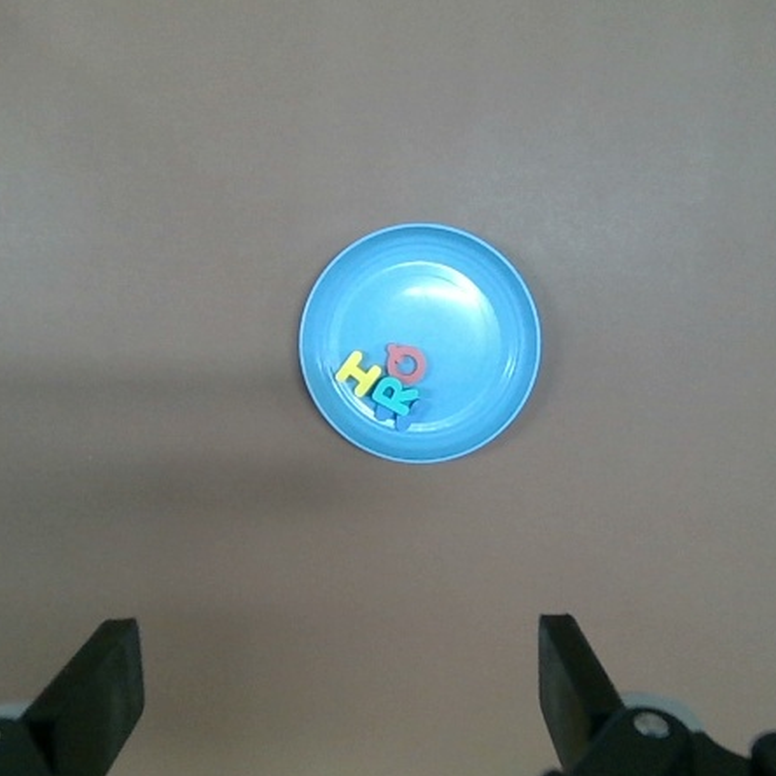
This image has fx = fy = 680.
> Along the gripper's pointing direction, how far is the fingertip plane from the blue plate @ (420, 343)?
16 inches
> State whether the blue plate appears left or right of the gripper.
right
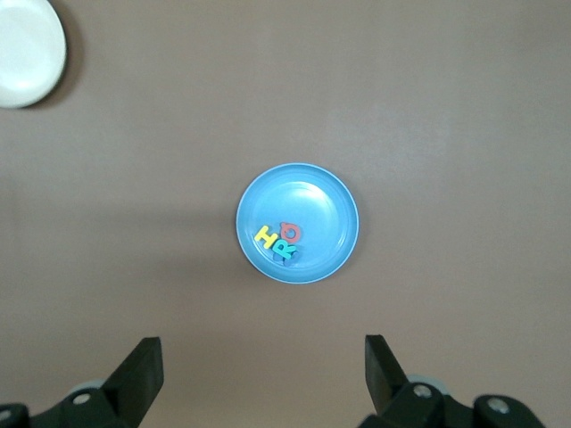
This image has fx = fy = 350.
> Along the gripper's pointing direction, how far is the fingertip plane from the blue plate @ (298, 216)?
16 inches
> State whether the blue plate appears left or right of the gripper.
right
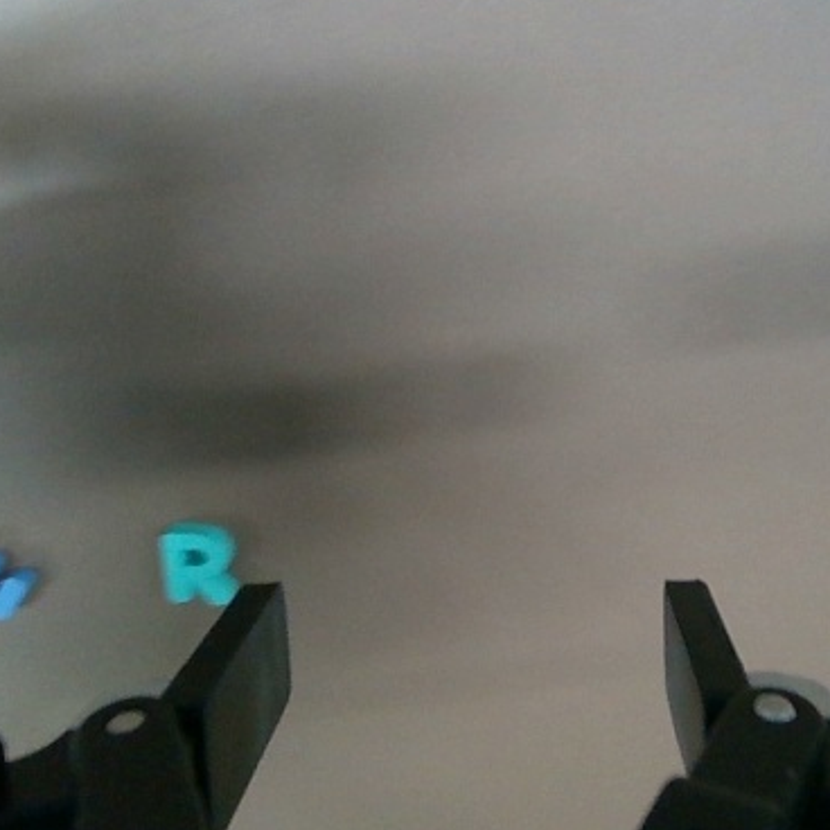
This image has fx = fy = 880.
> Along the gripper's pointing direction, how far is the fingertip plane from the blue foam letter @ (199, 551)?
7 inches
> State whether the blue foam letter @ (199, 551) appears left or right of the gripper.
left
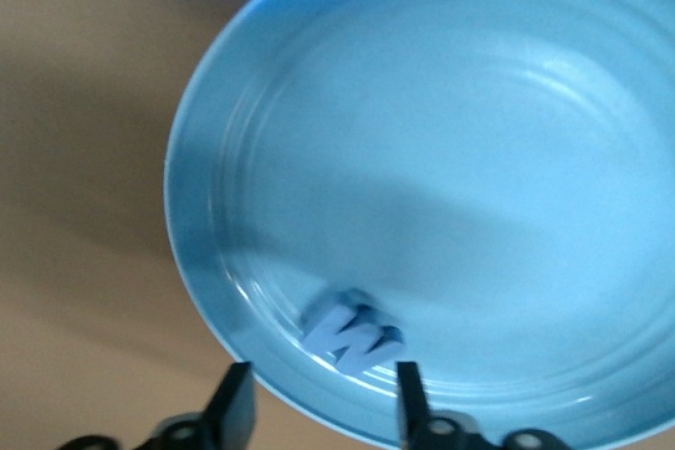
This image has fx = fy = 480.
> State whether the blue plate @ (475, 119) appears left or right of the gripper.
right
